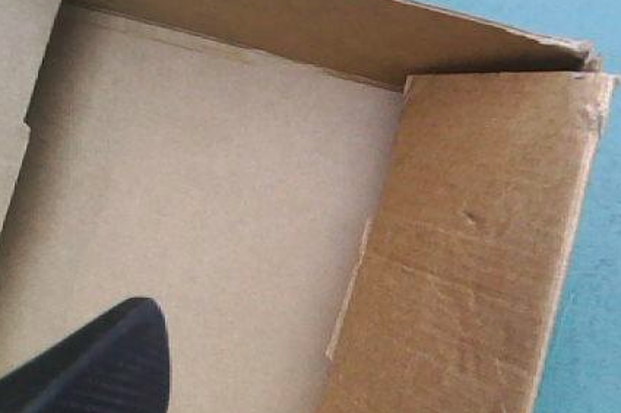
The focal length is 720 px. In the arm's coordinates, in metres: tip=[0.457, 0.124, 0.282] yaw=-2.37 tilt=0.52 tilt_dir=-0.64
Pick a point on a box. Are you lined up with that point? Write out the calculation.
Box: pixel (335, 171)
Spot straight below the gripper: (445, 316)
Gap right in the picture ≈ -0.054 m
Gap up in the picture ≈ 0.058 m
Picture right, in the arm's axes = (cos(yaw), sin(yaw)) = (cos(-2.37), sin(-2.37)) = (-0.717, -0.697)
Picture up, in the arm's axes = (-sin(yaw), cos(yaw)) = (0.697, -0.717)
Move = gap right × picture right + gap up × picture up = -0.054 × (-0.717, -0.697) + 0.058 × (0.697, -0.717) = (0.079, -0.004) m
Target = tip + move = (0.457, 0.124) + (0.079, -0.004) = (0.536, 0.120) m
Distance to move = √(0.079² + (-0.004)²) = 0.079 m
Lined up (within 0.02 m)? 0.079 ≥ 0.02, so no
